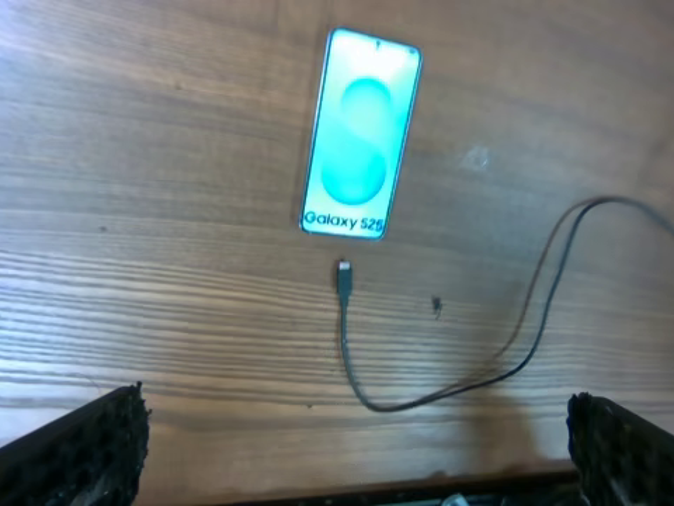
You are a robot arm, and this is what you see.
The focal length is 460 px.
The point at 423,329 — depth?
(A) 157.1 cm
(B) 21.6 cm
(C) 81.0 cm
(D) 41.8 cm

D

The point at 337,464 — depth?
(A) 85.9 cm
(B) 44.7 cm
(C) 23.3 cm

B

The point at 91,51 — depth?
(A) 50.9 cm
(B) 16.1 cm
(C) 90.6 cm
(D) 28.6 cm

D

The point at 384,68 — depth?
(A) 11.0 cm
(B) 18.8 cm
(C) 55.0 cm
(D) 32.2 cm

D

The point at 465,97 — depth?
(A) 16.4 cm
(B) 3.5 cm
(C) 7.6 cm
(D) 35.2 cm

D

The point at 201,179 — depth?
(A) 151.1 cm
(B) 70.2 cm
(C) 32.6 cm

C

